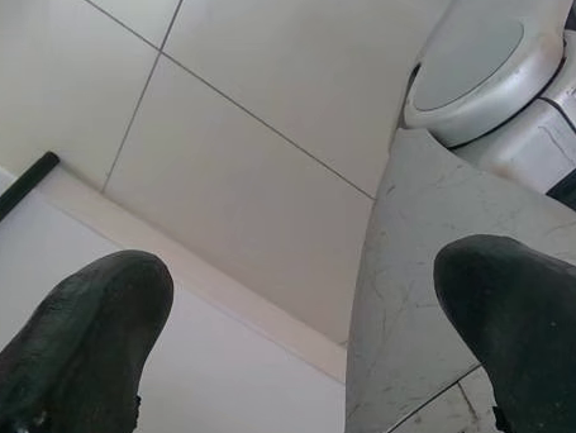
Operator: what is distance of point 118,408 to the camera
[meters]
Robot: 0.076 meters.
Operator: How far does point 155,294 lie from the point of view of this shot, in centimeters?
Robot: 9.6 centimeters.
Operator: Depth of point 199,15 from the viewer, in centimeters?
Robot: 70.3 centimeters.
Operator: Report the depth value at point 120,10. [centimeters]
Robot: 74.9 centimeters.
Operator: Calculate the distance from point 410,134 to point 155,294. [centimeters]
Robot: 16.8 centimeters.
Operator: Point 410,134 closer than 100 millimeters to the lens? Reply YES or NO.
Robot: NO.
